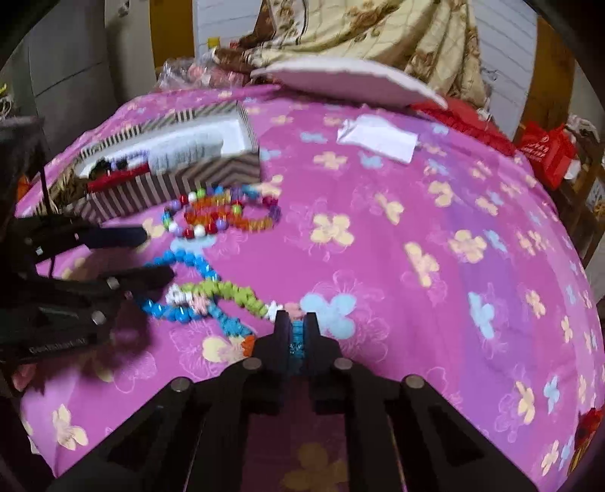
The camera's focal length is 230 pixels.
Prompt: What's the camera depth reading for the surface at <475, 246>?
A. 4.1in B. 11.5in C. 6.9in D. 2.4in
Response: C

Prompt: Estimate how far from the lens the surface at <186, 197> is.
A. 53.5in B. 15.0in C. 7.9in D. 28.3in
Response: C

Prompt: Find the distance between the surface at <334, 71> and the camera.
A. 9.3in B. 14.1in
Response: B

